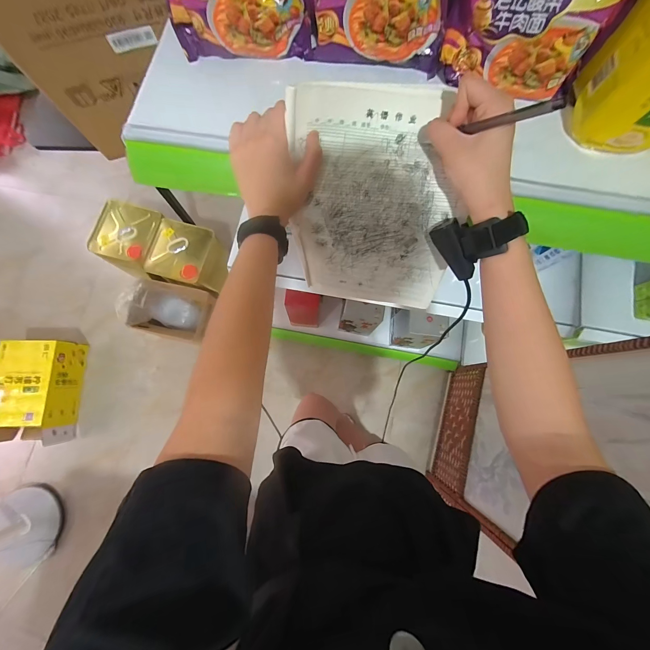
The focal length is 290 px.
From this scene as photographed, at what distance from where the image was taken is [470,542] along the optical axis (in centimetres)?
43.7

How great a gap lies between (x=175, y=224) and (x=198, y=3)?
0.953m

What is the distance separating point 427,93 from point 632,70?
179 millimetres

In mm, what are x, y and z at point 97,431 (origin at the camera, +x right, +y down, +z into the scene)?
(-1061, 494, 1332)

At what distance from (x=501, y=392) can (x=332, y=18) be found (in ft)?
1.479

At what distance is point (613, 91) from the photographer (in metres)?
0.281

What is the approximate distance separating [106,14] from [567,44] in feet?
2.331

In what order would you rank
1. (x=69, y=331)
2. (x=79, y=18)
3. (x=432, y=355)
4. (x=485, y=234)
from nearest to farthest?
1. (x=485, y=234)
2. (x=79, y=18)
3. (x=432, y=355)
4. (x=69, y=331)

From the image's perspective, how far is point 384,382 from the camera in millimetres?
1327

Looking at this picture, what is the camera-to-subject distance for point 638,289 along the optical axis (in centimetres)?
68.9

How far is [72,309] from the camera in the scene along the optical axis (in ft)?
4.825

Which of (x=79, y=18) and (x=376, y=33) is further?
(x=79, y=18)

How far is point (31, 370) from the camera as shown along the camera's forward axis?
1147mm

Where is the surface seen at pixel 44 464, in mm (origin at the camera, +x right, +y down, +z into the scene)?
(-1188, 589, 1211)

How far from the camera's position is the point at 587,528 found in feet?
0.691

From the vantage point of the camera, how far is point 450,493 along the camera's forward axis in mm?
1010

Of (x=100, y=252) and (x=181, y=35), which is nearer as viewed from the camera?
(x=181, y=35)

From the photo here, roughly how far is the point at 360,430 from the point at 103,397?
1.217 meters

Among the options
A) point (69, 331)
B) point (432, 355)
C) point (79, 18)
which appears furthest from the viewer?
point (69, 331)

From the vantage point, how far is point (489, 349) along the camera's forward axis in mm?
312

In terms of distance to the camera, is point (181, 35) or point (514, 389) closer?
point (514, 389)

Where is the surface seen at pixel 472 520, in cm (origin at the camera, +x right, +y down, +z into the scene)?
(25.5, 33.8, 49.4)

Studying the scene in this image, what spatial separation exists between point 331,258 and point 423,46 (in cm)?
26.9
